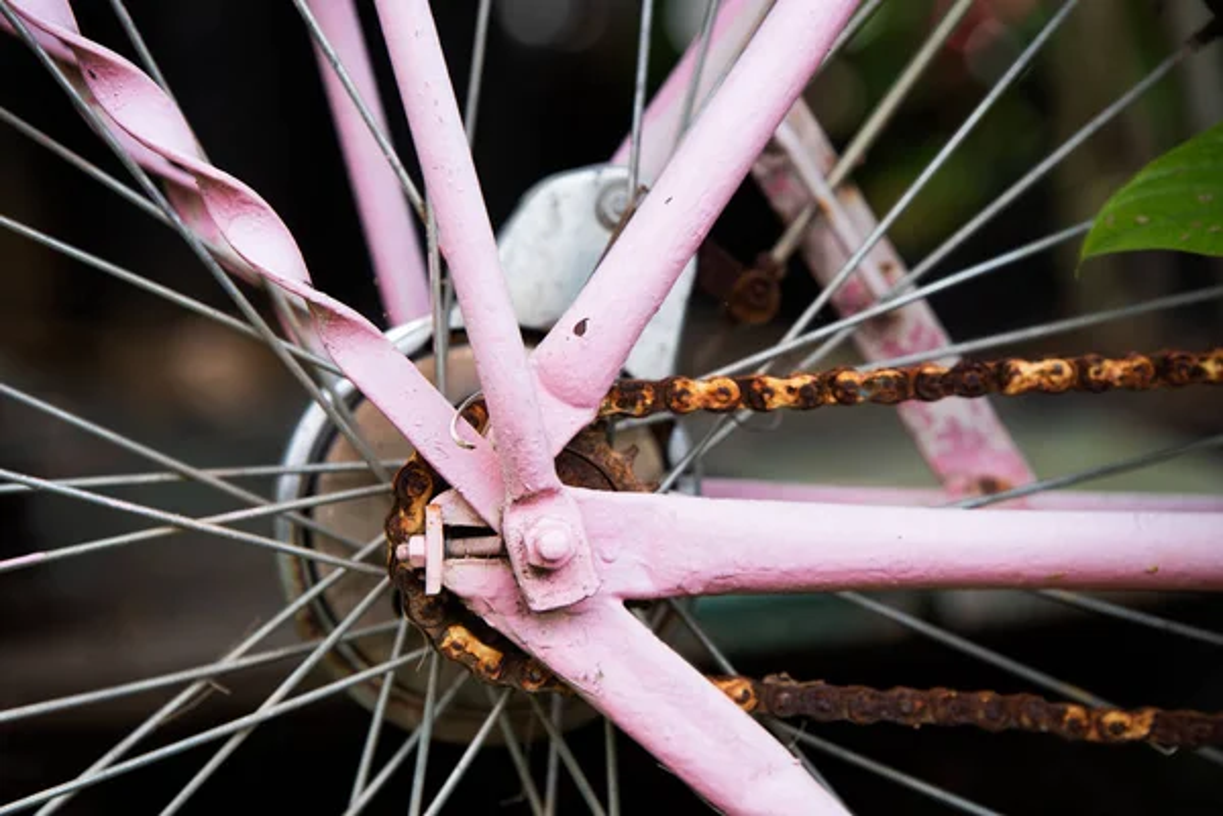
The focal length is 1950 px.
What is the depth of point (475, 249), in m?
0.549
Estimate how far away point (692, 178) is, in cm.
56.9
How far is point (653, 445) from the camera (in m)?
0.720
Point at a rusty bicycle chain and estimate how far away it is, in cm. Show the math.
Position in the image: (973, 712)
Edge pixels: (712, 680), (1221, 733)
Span in the image = √((1221 - 712)² + (733 - 680)²) = 512 px
Actual span ≈ 16.5 cm
Depth = focal length × actual span / span in the image = 1950 × 16.5 / 512 = 62.8 cm
